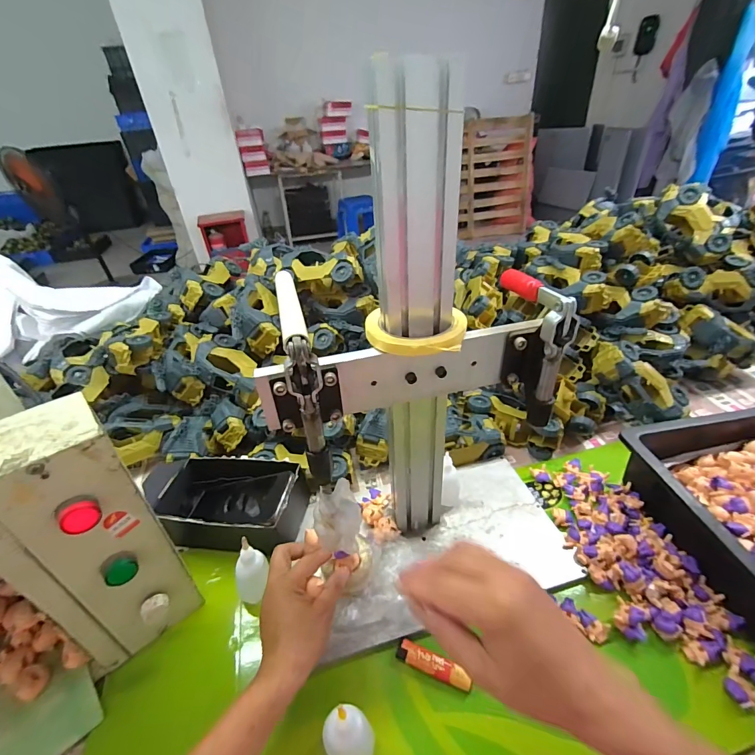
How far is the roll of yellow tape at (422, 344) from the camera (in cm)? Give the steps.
Edge pixels: (364, 331), (467, 330)
Real size ~ 9.6 cm
Size in the image = sqrt((467 - 364)**2 + (331 - 330)**2) = 103 px
Focal length ~ 380 px
Depth = focal length * real size / size in the image = 380 * 9.6 / 103 = 35.4 cm
